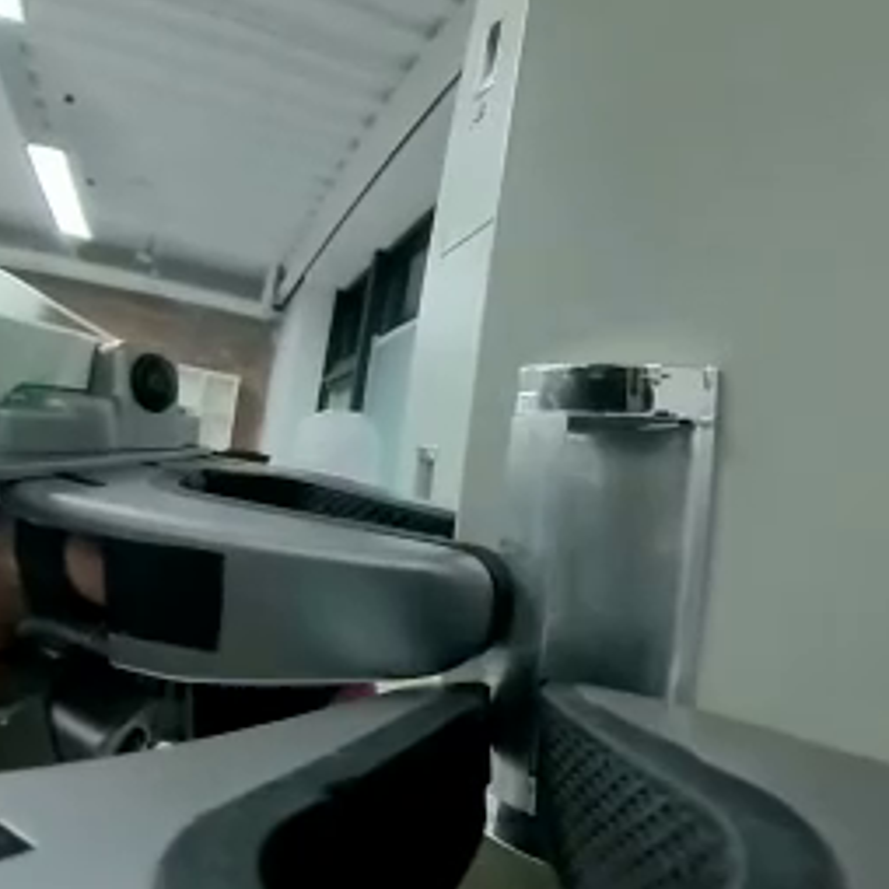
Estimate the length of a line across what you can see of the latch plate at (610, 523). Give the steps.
Physical size: about 4.3 cm
Opposite edges: (509, 520), (708, 534)
Size in the image = sqrt((708 - 509)^2 + (534 - 520)^2) = 199 px
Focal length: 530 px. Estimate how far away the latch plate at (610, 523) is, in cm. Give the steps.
Distance = focal length * physical size / size in the image = 530 * 4.3 / 199 = 11.5 cm
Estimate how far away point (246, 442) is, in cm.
445.9
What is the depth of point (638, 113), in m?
0.12
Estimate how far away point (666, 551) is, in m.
0.10
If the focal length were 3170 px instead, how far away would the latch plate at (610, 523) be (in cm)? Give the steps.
Distance = focal length * physical size / size in the image = 3170 * 4.3 / 199 = 68.5 cm
